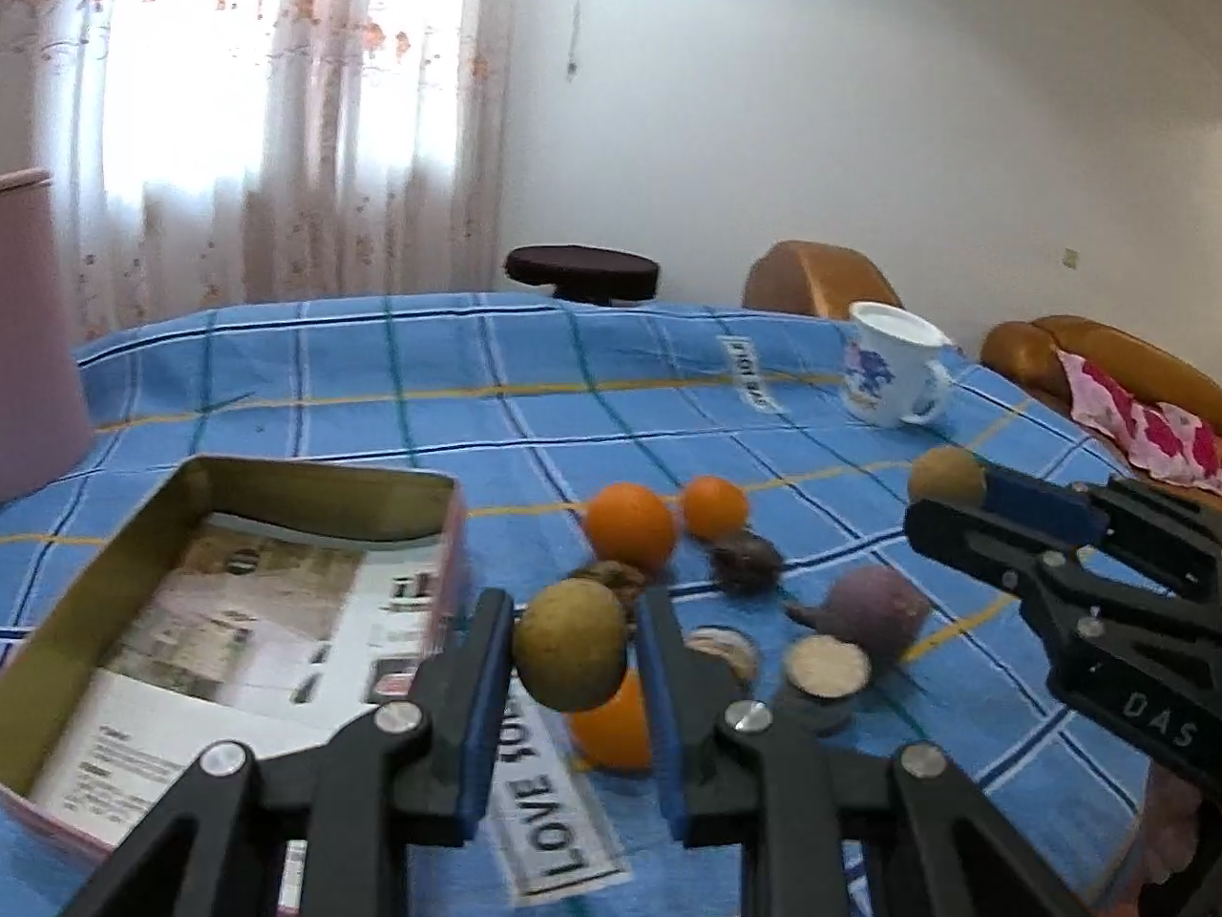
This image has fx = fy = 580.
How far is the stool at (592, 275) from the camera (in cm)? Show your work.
True size ≈ 58.8 cm
Opposite edges: (504, 262), (657, 285)
Size in pixels = √((657 − 504)² + (285 − 262)²) = 155 px
Distance from the camera = focal length × true size / size in pixels = 580 × 58.8 / 155 = 220.0 cm
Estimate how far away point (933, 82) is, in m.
1.866
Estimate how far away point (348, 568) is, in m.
0.262
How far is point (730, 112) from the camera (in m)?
2.168
